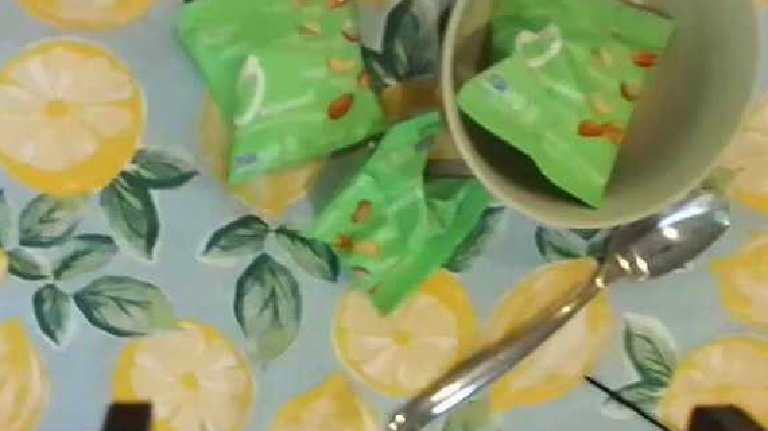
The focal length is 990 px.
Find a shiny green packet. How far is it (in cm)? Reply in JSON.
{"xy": [267, 32], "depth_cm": 46.7}
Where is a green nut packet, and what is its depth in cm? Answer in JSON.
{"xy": [578, 42], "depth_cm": 46.9}
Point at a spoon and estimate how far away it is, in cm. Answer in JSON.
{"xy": [656, 244], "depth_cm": 51.2}
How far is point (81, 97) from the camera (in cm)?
48.3
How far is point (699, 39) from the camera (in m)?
0.470
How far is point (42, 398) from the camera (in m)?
0.529
